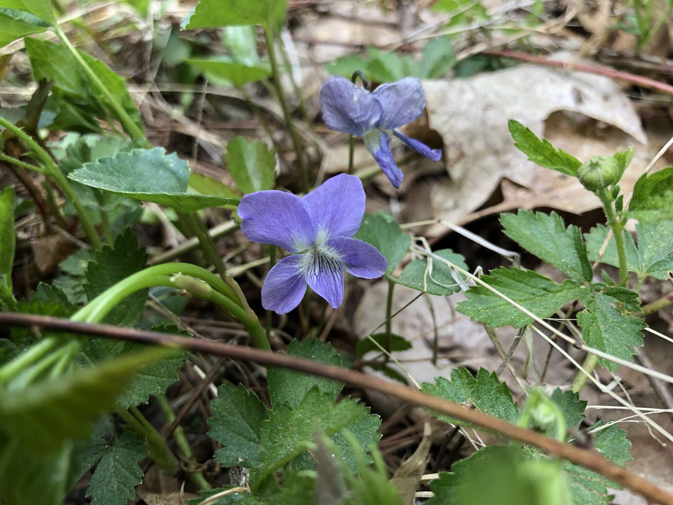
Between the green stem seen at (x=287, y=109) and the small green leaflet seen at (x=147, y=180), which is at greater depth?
The green stem
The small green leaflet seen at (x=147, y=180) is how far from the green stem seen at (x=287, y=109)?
4.9 cm
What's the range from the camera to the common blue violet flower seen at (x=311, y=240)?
9.0 cm
